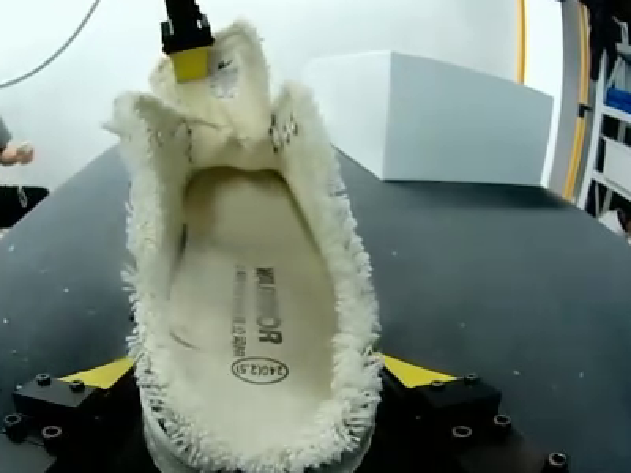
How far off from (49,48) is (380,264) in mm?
1675

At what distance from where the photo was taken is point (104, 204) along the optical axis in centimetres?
26.8

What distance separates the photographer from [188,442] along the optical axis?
0.207 feet

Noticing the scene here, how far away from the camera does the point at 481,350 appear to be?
14.0cm

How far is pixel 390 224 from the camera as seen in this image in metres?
0.261

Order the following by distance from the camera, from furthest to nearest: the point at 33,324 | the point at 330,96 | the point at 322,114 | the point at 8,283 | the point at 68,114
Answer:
1. the point at 68,114
2. the point at 322,114
3. the point at 330,96
4. the point at 8,283
5. the point at 33,324

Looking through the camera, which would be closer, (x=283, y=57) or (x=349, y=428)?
(x=349, y=428)

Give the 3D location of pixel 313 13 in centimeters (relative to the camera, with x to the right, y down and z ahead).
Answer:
(2.9, -98.6, 124.4)

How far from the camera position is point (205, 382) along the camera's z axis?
0.285ft

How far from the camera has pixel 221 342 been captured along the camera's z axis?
4.03 inches

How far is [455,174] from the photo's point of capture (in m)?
0.384

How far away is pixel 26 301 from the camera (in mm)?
135

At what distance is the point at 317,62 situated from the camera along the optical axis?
1.774 ft

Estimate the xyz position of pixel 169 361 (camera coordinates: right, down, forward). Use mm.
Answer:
(-37, 33, 76)

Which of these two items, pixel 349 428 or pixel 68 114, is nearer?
pixel 349 428

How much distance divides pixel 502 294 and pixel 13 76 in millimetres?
1889

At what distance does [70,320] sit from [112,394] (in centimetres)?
9.0

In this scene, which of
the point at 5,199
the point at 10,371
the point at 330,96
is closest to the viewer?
the point at 10,371

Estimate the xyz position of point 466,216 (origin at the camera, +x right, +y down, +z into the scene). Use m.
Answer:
(0.141, -0.019, 0.288)

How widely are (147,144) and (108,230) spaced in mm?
156

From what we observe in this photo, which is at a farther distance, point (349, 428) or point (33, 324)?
point (33, 324)

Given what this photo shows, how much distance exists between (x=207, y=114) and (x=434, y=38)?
65.02 inches

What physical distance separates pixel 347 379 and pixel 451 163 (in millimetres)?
361
